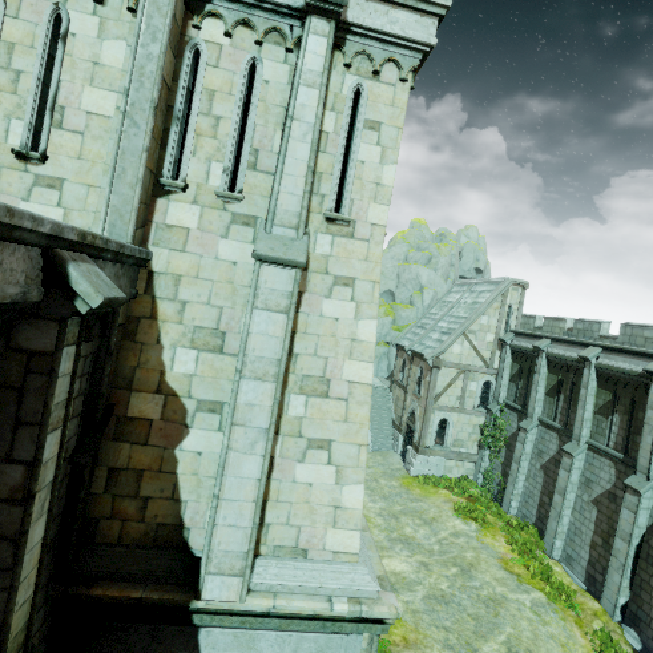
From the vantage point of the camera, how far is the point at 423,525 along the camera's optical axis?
21280 millimetres

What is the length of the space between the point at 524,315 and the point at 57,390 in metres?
32.9

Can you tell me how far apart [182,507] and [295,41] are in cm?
824

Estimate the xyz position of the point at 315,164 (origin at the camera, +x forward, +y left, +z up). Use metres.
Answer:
(7.51, 0.18, 2.95)

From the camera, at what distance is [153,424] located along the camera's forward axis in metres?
7.32

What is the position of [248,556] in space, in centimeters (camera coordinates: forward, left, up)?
(701, 121, -357)

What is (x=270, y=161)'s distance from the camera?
7.43 m

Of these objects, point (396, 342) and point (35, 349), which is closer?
point (35, 349)

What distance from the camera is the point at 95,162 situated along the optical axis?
23.4 ft

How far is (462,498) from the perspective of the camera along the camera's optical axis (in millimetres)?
24553

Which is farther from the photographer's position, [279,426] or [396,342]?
[396,342]

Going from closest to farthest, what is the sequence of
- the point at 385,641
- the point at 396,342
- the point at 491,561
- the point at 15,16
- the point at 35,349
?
the point at 35,349 → the point at 15,16 → the point at 385,641 → the point at 491,561 → the point at 396,342

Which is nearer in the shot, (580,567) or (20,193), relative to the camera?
(20,193)

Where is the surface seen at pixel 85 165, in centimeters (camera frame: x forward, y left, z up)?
(713, 401, 272)

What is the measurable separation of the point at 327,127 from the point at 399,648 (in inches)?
565

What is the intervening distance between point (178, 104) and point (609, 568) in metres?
21.0

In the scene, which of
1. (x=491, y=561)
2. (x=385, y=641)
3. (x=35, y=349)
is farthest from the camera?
(x=491, y=561)

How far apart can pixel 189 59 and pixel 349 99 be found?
111 inches

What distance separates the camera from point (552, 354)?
22.4 metres

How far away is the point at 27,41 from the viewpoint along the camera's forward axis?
271 inches

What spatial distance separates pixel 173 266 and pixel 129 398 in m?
2.29

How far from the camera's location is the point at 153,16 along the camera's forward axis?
6502 millimetres

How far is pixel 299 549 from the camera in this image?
25.0 feet
